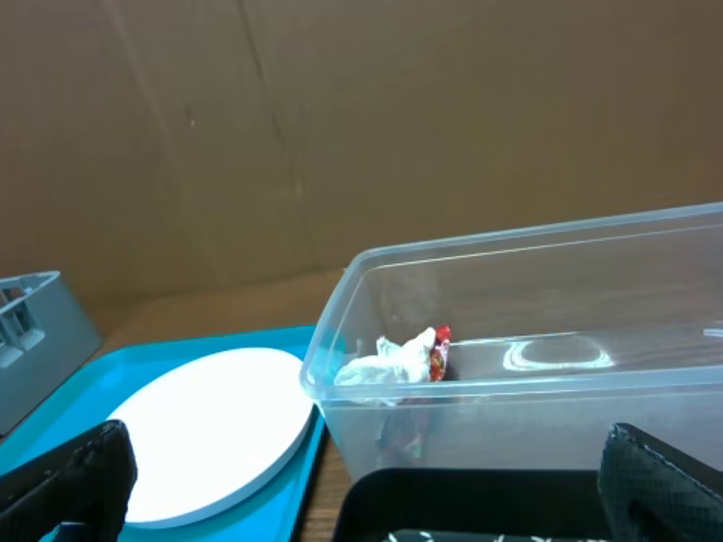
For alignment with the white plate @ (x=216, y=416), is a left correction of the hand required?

Yes.

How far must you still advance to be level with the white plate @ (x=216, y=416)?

10.0 inches.

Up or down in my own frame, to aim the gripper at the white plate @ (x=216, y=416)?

Down.

